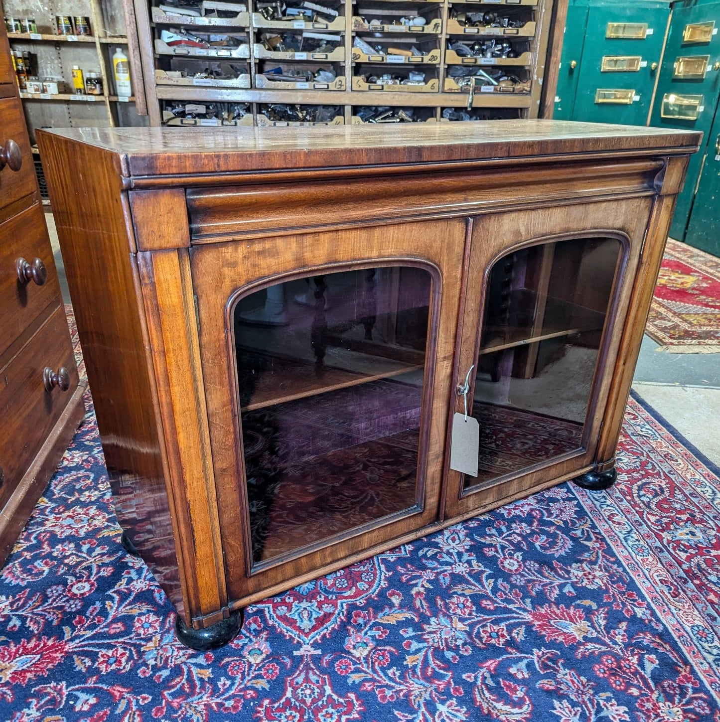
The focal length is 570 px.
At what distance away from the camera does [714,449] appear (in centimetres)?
181

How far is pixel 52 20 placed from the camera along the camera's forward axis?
12.0 feet

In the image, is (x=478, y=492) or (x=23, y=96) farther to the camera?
(x=23, y=96)

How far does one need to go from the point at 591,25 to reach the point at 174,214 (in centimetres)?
482

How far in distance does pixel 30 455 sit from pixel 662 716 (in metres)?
1.52

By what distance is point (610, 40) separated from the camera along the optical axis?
4.46 meters

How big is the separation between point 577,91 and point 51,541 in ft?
16.0

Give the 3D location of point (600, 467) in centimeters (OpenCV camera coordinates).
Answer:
(65, 29, 153)

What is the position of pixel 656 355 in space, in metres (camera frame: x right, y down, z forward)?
(1.29, -0.03, 2.48)

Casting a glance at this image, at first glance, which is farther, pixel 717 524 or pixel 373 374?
pixel 717 524

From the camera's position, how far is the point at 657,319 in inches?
113

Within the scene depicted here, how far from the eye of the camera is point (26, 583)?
1.26m

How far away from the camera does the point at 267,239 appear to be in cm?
87

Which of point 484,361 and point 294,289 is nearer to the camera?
point 294,289

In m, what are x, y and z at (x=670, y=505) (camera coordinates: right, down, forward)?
(0.84, 0.39, 1.54)

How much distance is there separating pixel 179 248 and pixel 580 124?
117 cm

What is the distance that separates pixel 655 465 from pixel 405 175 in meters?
1.28

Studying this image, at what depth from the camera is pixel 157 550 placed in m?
1.11

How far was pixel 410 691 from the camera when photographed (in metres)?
1.03

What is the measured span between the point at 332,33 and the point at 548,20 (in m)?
1.10

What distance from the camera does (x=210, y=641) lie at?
3.50 feet

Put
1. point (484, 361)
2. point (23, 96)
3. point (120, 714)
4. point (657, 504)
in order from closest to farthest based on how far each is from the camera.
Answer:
point (120, 714)
point (484, 361)
point (657, 504)
point (23, 96)

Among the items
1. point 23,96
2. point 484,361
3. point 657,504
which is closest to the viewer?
point 484,361
